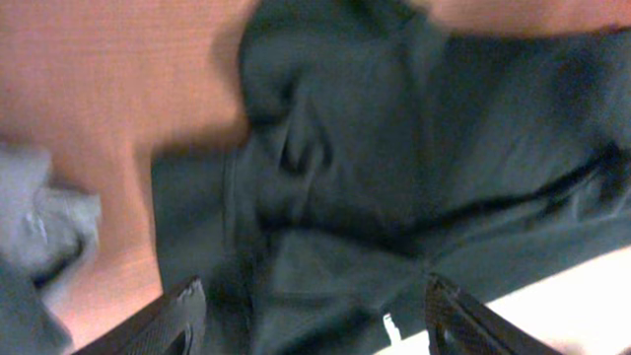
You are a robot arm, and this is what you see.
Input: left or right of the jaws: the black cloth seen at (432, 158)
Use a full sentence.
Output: To center on the black cloth seen at (432, 158), the arm must translate right.
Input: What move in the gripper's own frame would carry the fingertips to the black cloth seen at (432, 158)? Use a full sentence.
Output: The hand-frame displacement from the fingertips to the black cloth seen at (432, 158) is 12.1 centimetres right, 5.7 centimetres down and 24.0 centimetres forward.
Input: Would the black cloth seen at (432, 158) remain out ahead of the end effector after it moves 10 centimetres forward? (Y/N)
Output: Y.
